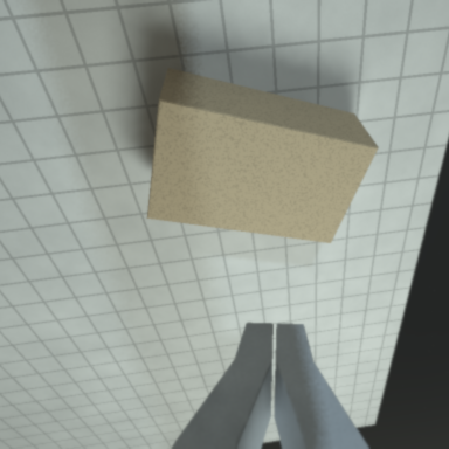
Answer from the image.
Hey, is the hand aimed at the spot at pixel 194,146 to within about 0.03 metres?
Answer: no
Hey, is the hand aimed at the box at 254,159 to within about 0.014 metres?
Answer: no
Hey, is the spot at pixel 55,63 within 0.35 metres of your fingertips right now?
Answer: yes
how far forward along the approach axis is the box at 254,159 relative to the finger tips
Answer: 0.137 metres from the fingertips.
